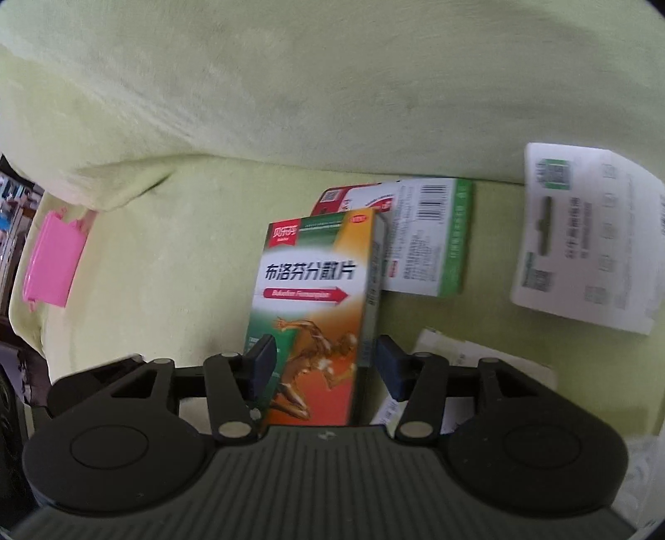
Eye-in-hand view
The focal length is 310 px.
Locate the backrest and estimate the distance from the camera (mm). (Use absent if it's out of view.)
(333, 83), 128 millimeters
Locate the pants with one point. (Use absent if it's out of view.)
absent
Let me know the depth of the white printed card at (582, 237). (Unit: mm) A rough figure will do. (Use absent if it's out of view.)
99 millimeters
